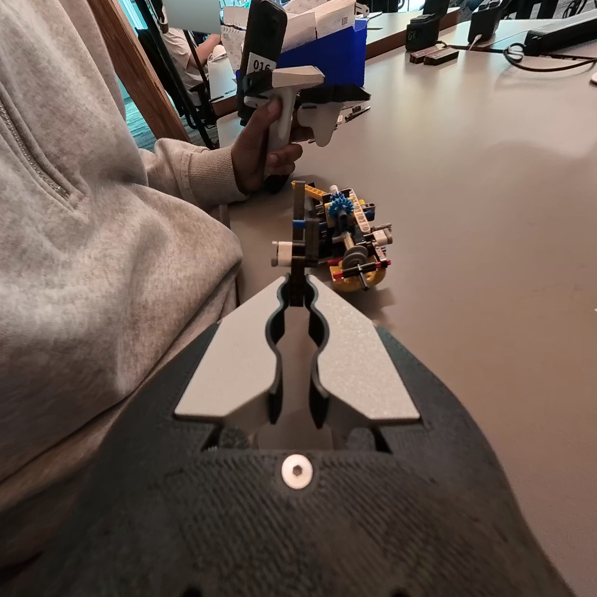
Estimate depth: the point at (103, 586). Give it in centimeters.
about 3.7cm

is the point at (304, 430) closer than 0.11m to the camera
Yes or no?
no

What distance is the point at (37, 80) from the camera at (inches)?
about 6.4in

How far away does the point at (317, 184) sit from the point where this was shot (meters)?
about 0.350m

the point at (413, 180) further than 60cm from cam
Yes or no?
no

